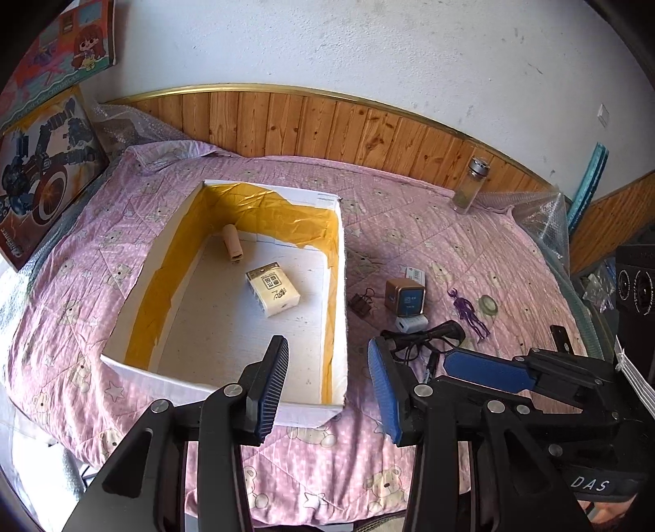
From the camera's angle, does the small tan cylinder at (232,242) head right if it's pushed at the binder clip at (359,305)? Yes
If the small tan cylinder at (232,242) slid into the binder clip at (359,305), which way would the binder clip at (359,305) get knocked from the camera's view, right or left? Right
